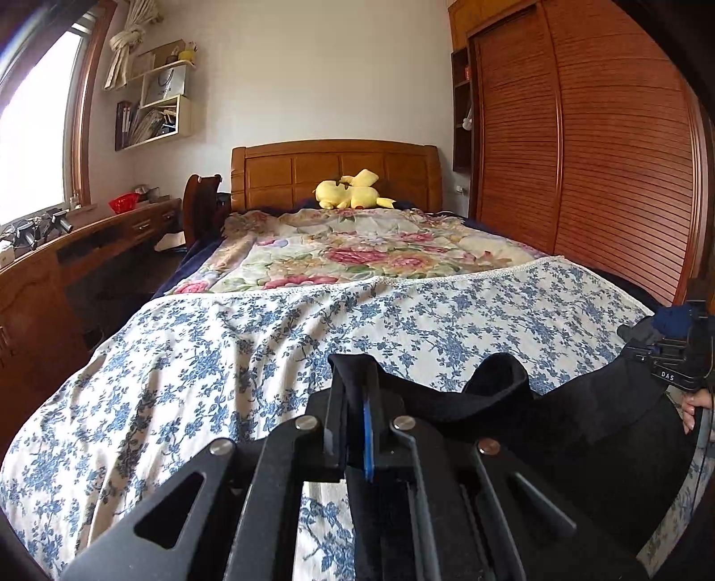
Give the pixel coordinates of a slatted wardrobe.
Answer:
[603, 157]

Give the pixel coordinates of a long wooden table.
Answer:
(90,242)

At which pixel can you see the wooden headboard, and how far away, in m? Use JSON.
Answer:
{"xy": [335, 166], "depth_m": 1.647}

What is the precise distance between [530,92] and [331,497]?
1632 mm

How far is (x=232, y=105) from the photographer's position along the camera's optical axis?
139.9 centimetres

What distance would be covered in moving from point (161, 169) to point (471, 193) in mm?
2160

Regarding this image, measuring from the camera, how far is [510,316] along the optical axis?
0.547 meters

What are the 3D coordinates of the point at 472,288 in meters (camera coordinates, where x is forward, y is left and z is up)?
(0.678, -0.308, 0.025)

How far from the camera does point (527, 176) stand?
42.27 inches

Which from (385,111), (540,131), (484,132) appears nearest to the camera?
(540,131)

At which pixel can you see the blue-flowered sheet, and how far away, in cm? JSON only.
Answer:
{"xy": [268, 358], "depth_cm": 42.8}

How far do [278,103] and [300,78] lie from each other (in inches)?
9.40

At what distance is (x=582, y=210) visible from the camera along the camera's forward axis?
0.776 m

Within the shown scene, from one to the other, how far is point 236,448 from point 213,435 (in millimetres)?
282

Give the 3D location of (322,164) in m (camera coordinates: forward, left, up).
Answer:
(1.631, 0.210, 0.865)

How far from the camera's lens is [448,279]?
2.410ft

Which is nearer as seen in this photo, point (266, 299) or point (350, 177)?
point (266, 299)

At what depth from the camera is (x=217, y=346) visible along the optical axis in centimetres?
44.3

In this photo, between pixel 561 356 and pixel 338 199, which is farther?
pixel 338 199

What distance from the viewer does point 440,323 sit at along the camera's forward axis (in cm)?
53.6

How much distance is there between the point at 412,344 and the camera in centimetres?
47.6
